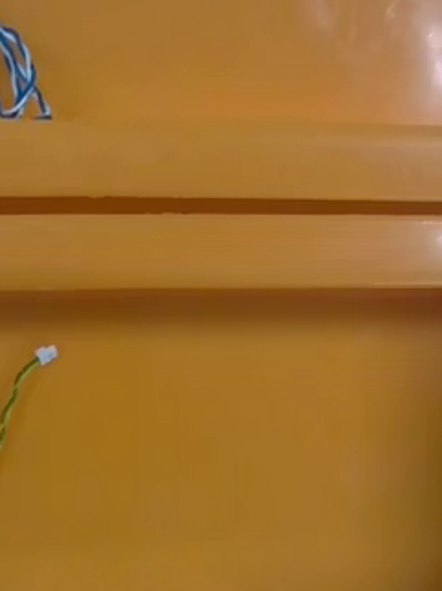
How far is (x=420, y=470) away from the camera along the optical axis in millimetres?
231

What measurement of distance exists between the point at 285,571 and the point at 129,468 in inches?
2.41

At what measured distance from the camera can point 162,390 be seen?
0.709 ft

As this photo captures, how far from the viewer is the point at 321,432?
0.225m

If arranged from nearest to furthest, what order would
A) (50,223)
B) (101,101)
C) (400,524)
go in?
(50,223)
(101,101)
(400,524)

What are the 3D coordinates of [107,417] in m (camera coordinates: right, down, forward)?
(-0.034, 0.037, 0.213)

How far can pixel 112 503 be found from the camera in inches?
8.46

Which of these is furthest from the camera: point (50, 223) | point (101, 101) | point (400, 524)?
point (400, 524)

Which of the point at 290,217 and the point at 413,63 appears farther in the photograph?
the point at 413,63

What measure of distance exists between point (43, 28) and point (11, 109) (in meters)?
0.026

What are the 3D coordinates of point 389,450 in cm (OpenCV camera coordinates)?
(5.3, 4.9, 22.9)

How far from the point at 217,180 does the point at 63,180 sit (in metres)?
0.031

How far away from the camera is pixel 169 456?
217 mm

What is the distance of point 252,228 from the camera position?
0.153m

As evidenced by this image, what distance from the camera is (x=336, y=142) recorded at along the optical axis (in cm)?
15.6

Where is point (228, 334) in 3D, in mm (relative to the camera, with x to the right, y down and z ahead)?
(2, 12, 219)

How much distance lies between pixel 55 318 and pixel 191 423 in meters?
0.051

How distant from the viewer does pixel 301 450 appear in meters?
0.224

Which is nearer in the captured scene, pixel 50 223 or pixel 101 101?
pixel 50 223

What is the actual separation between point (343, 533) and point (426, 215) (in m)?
0.115

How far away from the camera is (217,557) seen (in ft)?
0.727

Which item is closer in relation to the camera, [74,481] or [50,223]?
[50,223]
